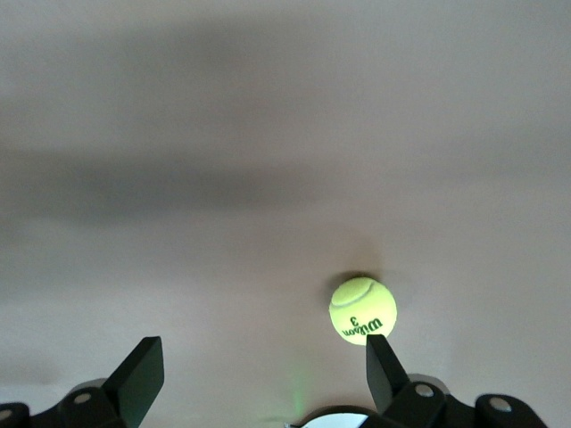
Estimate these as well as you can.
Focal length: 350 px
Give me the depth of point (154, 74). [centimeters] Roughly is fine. 26
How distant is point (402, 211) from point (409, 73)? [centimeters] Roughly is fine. 12
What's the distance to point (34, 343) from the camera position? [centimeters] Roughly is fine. 46
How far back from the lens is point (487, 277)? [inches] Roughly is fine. 14
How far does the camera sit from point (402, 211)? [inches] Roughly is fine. 13
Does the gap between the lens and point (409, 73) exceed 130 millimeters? Yes.
